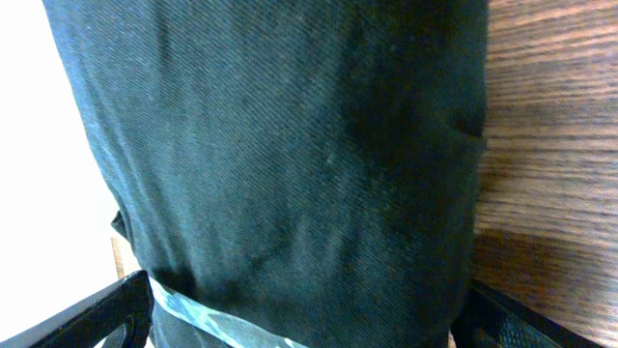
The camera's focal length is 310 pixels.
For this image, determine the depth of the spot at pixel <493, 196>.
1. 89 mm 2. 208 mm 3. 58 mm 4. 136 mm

1

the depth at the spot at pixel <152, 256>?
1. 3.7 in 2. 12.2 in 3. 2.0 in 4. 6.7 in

1

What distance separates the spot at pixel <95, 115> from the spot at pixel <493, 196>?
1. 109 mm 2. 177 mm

1

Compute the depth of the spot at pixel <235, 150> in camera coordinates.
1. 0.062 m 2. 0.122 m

1

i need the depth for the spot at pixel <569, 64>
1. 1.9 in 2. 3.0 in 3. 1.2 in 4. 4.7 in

2

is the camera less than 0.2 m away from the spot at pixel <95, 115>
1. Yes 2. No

1

